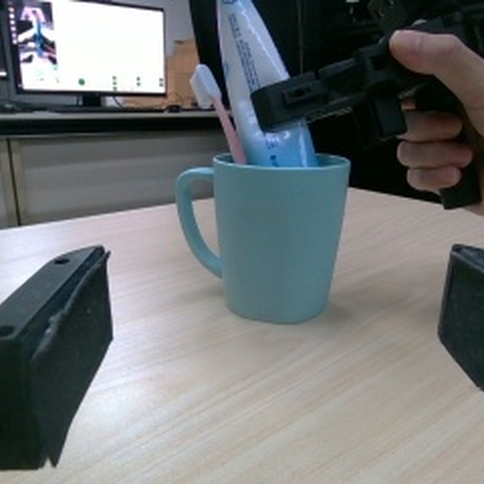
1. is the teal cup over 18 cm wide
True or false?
false
